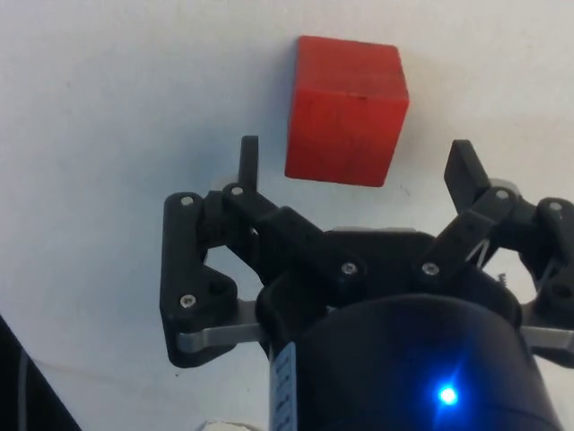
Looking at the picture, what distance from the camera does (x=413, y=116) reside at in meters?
0.296

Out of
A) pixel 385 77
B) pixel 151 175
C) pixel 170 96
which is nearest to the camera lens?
pixel 385 77

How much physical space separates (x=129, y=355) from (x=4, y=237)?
6.02 inches

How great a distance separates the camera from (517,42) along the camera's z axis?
266 millimetres

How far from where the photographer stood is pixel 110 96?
29.3 centimetres

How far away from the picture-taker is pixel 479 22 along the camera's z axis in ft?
0.852

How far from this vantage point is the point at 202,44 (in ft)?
0.888

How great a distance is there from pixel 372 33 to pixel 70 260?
0.256m

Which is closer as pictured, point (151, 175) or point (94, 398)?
point (151, 175)

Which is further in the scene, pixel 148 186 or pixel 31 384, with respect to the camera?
pixel 31 384

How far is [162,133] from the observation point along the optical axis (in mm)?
308

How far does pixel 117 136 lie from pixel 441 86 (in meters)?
0.179

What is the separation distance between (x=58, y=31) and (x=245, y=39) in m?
0.091

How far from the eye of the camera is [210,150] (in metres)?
0.315

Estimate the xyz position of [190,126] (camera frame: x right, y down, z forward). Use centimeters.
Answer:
(-5.5, -5.5, 30.4)

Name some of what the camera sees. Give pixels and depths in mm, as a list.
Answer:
- cube [347,108]: 235 mm

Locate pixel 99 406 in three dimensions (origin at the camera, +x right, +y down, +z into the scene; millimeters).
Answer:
(-183, 175, 531)

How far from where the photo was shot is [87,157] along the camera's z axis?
32.1 centimetres
